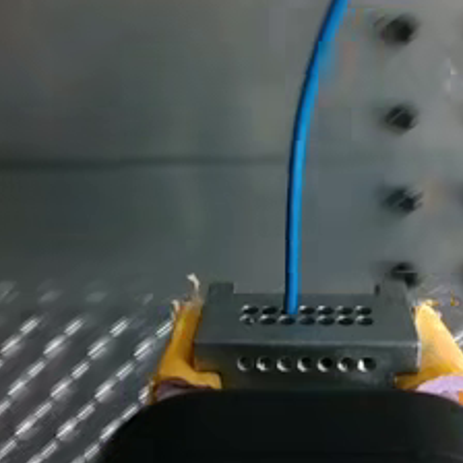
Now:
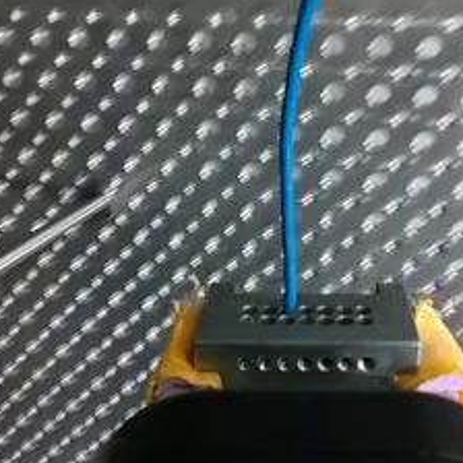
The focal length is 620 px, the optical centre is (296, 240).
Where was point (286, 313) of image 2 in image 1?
on the gripper
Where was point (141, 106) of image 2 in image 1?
out of view
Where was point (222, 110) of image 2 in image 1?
out of view
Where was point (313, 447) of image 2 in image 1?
on the gripper
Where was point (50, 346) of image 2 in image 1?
out of view
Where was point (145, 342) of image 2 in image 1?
out of view
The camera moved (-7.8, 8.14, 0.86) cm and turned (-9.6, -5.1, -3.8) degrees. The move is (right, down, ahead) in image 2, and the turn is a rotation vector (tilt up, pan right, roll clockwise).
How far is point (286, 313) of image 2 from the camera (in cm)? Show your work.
Match in image 1: it moves with the camera, so can't triangulate
Estimated depth ≈ 12.8 cm
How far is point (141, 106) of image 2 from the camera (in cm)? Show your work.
Match in image 1: out of view, so can't triangulate
Estimated depth ≈ 29.8 cm
